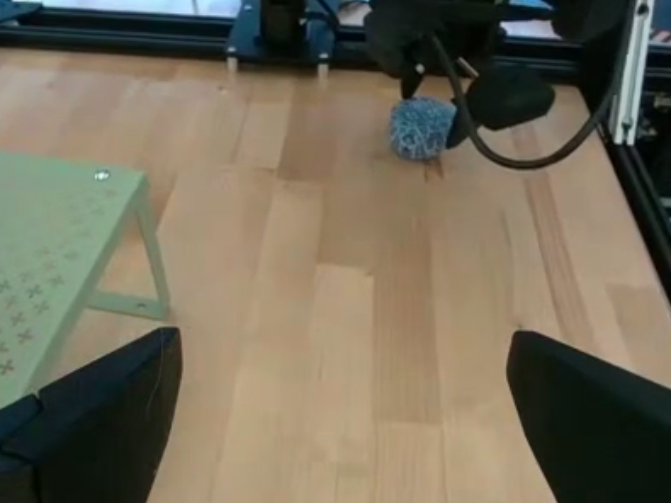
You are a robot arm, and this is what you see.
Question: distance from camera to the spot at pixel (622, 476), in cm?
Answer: 7.8 cm

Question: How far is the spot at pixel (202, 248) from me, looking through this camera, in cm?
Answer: 46.0 cm

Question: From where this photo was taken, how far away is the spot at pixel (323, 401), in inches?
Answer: 14.8 in

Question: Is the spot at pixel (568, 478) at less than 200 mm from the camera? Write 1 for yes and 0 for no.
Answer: 1

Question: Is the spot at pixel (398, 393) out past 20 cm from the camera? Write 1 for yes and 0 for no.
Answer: 1

